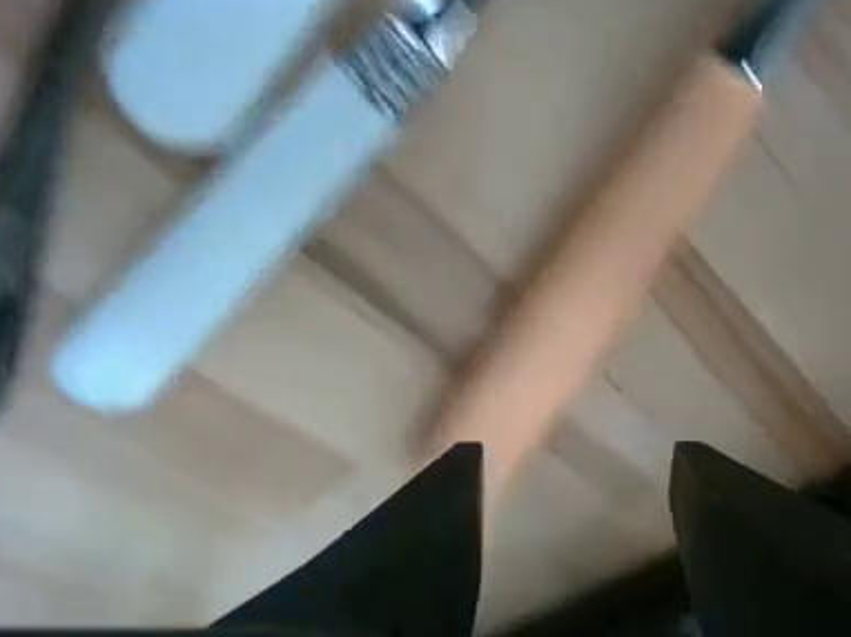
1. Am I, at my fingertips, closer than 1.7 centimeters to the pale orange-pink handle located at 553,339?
no
